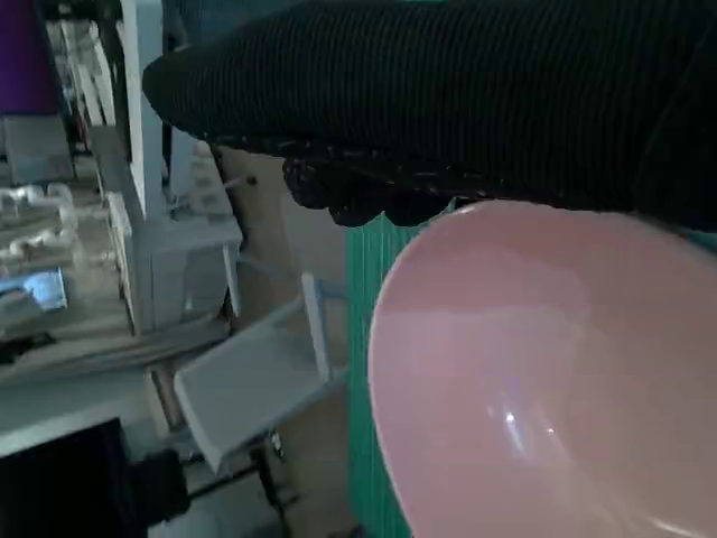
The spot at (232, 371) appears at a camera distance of 1070 millimeters.
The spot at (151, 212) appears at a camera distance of 1444 millimeters.
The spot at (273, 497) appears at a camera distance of 3996 millimeters.
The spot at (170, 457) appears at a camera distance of 3366 millimeters.
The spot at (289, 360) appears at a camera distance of 1056 millimeters.
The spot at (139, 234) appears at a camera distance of 3356 millimeters.
